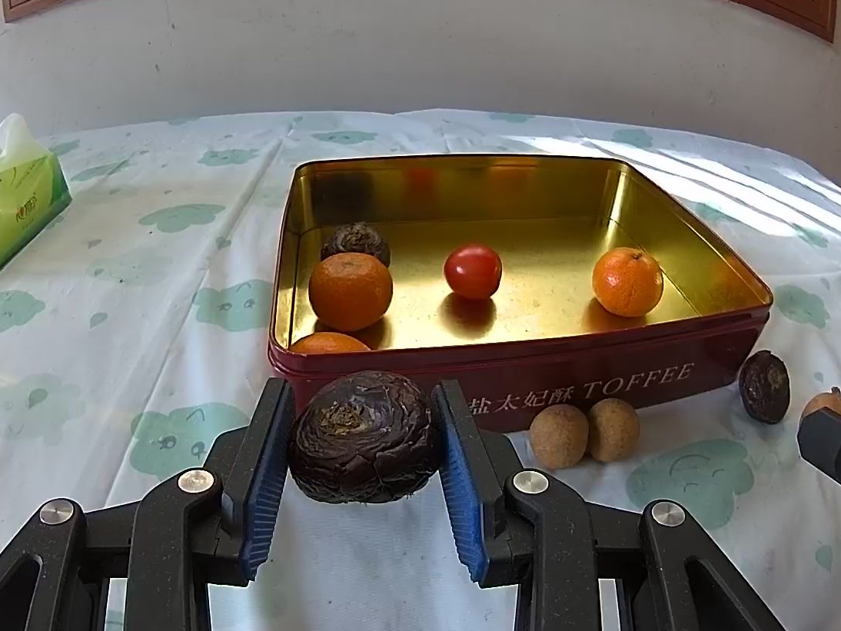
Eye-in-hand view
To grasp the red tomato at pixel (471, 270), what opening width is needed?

3.0 centimetres

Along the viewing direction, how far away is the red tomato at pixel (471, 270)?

24.1 centimetres

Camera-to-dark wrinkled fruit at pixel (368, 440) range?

9.9 centimetres

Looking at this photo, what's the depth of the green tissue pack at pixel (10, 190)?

30.1 centimetres

